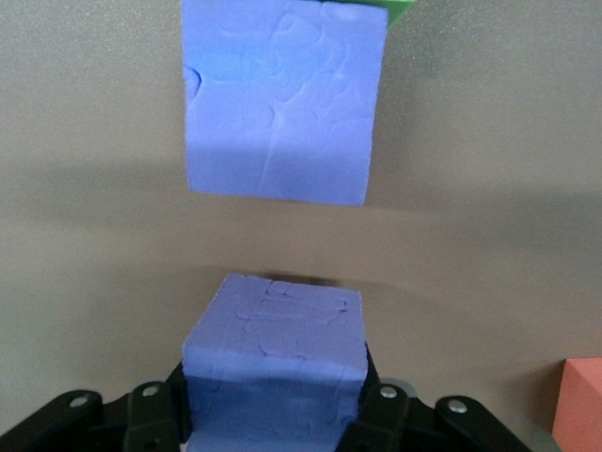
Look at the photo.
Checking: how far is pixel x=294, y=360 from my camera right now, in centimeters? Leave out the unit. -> 11.6
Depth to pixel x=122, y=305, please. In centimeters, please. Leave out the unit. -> 19.9
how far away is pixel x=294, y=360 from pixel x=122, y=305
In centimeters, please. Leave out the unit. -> 12.8
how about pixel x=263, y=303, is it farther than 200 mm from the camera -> no
